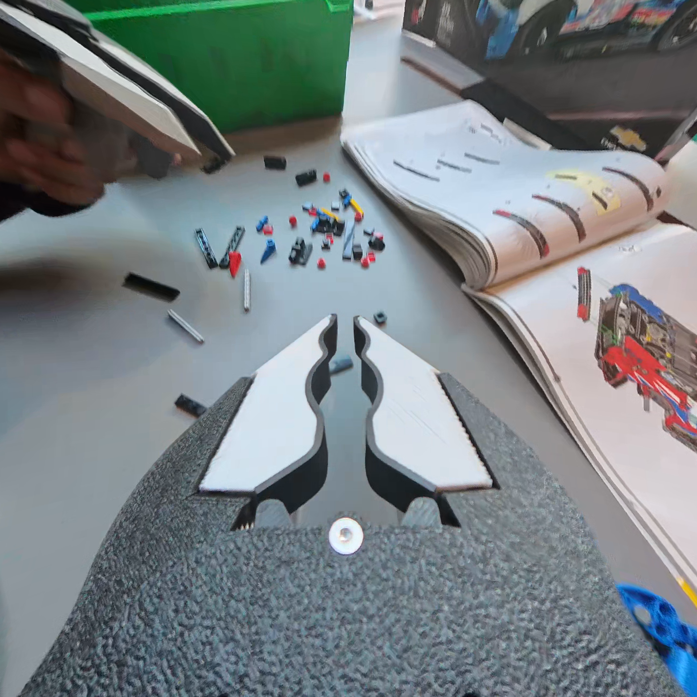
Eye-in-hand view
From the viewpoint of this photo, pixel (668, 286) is 22 cm away.
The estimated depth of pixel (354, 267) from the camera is 26 cm.
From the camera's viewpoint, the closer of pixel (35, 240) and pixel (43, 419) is pixel (43, 419).
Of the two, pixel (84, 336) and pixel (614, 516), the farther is pixel (84, 336).
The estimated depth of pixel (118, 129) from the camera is 17 cm.
